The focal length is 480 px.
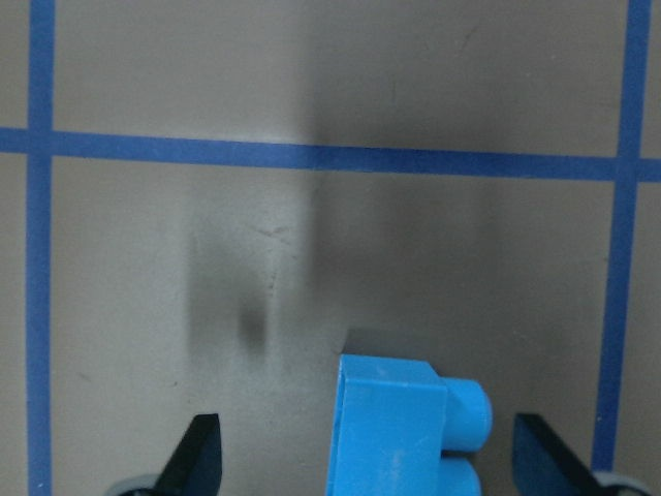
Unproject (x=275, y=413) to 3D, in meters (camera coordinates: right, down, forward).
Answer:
(-0.025, 0.069, 0.203)

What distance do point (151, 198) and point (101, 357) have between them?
0.069 meters

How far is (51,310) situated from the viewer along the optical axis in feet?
0.643

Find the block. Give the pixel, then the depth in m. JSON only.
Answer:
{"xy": [403, 428], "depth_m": 0.173}

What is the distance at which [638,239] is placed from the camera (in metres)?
0.201

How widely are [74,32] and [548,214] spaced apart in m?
0.204

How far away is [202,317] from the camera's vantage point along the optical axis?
199 mm

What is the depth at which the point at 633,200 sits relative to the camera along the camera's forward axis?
199mm

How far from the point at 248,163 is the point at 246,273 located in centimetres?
4.5

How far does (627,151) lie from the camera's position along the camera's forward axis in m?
0.197

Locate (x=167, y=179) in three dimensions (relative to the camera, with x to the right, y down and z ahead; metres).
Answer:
(-0.067, -0.029, 0.193)

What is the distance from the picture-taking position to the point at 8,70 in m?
0.188

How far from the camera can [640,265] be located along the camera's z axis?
0.661 ft

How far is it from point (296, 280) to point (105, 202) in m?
0.083

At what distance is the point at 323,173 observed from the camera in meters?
0.194
